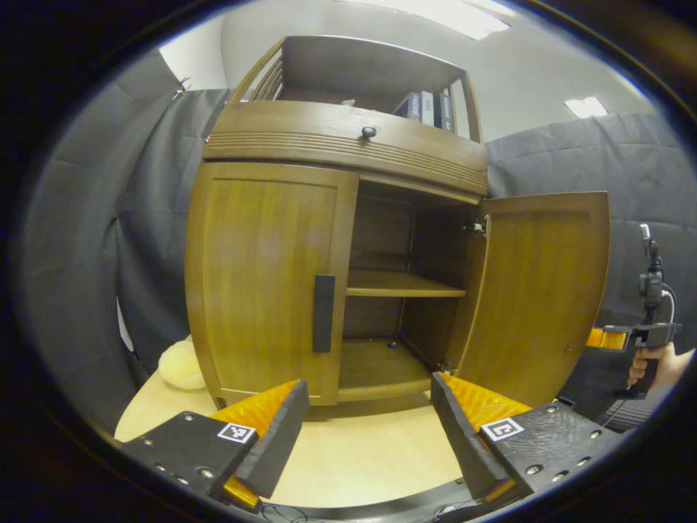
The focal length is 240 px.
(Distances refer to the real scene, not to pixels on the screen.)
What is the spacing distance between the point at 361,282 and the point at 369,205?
15.25 inches

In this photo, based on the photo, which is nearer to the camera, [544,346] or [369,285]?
[544,346]

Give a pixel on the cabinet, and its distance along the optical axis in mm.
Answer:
[338, 145], 368 mm

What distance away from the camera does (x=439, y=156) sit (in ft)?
1.319

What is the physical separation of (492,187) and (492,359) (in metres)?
1.004

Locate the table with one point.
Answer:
(367,457)

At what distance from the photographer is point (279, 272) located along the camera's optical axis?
37.1 centimetres

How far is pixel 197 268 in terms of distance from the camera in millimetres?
335

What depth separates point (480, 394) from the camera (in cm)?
9.9

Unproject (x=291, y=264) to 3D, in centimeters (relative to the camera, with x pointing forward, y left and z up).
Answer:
(37.4, 9.4, -0.6)

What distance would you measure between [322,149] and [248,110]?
0.620 ft

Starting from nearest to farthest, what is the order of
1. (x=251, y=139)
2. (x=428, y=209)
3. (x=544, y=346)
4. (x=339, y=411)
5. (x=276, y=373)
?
(x=544, y=346) < (x=251, y=139) < (x=276, y=373) < (x=339, y=411) < (x=428, y=209)

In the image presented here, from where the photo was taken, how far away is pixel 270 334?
0.383 meters

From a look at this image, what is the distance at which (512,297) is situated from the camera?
0.337m

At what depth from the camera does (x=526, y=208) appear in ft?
1.025

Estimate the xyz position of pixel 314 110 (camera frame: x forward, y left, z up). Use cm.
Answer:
(35.4, 7.3, 33.0)

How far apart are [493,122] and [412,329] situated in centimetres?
151.4

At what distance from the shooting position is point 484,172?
0.415 meters

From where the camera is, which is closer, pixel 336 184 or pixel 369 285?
pixel 336 184
